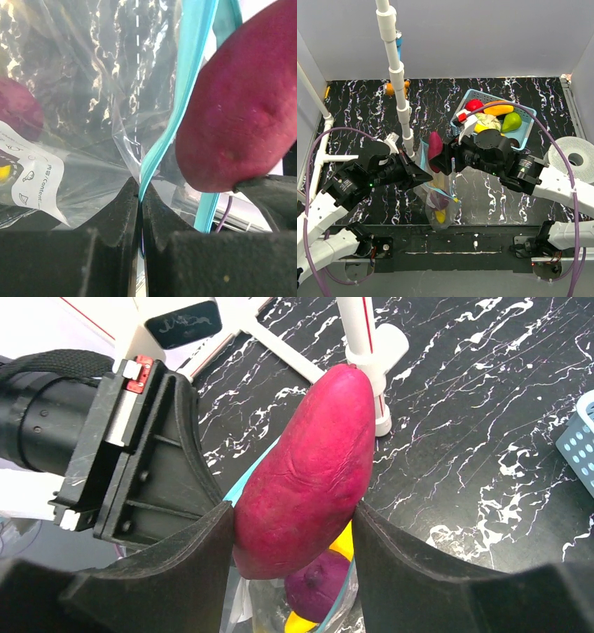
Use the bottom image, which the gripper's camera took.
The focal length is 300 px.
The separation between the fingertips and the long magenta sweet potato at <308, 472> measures four centimetres.
